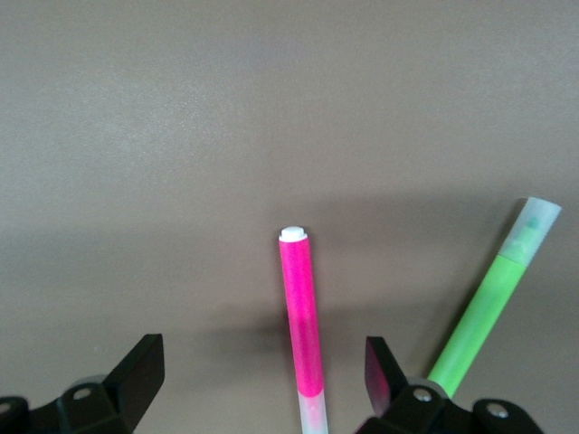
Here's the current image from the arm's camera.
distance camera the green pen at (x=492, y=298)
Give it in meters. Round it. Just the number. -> 0.19
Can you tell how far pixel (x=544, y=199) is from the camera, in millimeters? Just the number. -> 187
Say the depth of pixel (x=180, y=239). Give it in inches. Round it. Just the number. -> 8
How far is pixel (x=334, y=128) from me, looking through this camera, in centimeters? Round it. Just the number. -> 19
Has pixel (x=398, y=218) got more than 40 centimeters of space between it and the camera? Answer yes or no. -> no
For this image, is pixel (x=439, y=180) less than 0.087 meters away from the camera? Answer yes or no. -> no
